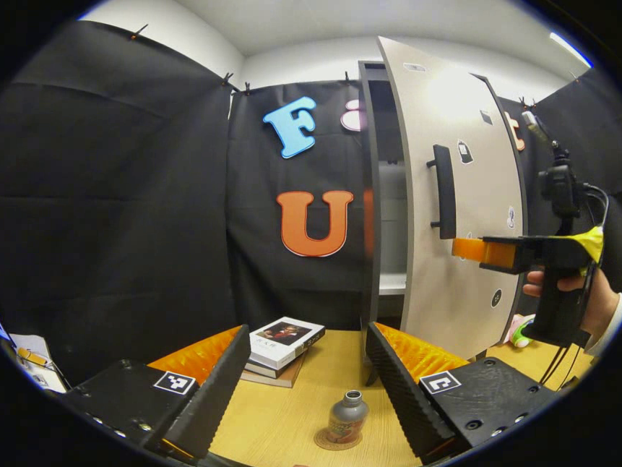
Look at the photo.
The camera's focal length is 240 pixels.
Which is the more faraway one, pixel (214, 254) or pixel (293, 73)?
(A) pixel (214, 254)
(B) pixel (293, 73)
B
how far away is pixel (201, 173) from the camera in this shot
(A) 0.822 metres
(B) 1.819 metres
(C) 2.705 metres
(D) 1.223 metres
A
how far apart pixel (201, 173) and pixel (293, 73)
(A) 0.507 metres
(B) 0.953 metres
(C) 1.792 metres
B
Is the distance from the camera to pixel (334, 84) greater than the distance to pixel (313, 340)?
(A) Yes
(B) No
A
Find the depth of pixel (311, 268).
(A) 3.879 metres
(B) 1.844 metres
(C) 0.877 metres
C
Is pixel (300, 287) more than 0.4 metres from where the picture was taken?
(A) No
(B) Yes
B
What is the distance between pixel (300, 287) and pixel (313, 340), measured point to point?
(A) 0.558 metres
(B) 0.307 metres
B
